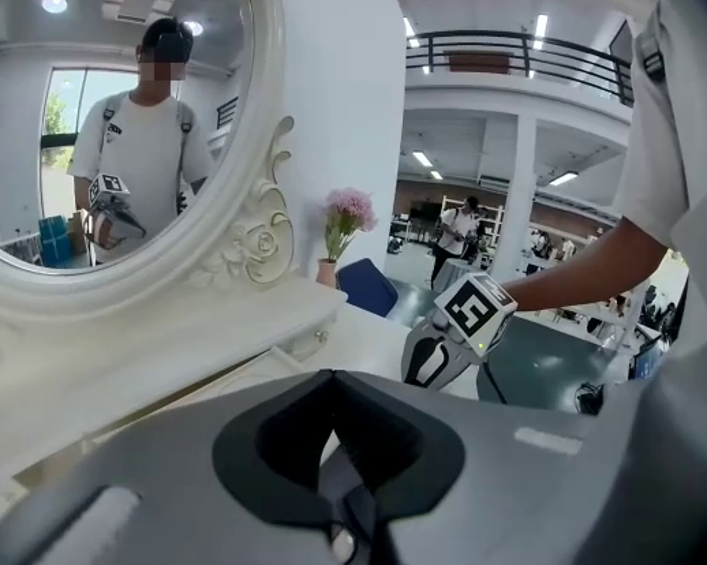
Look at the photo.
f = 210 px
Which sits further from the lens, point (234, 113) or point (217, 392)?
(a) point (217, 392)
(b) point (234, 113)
b
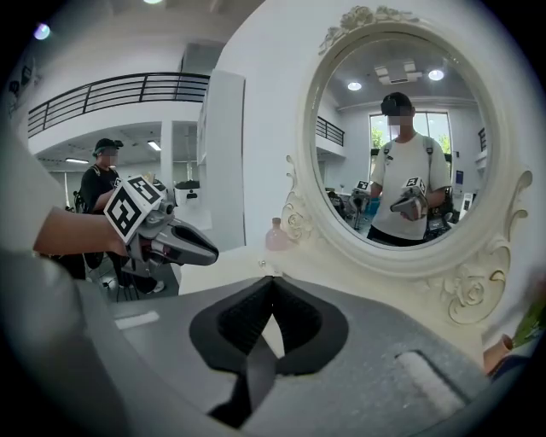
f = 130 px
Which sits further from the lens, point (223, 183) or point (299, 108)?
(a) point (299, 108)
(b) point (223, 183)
b
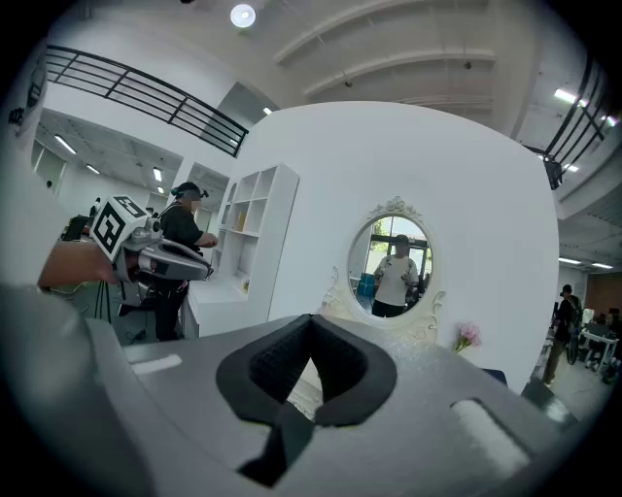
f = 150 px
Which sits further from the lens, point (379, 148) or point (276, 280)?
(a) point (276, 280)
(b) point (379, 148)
a
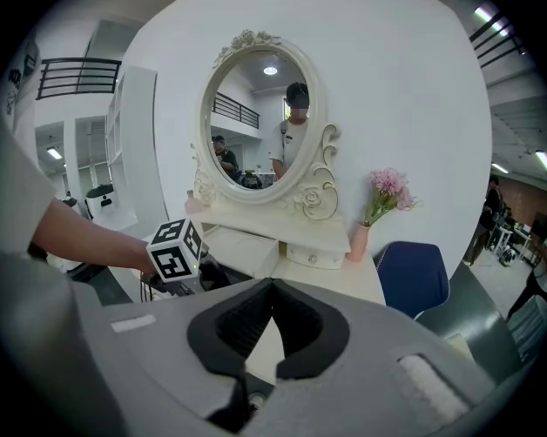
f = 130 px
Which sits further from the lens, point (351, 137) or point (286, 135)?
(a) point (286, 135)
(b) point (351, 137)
a
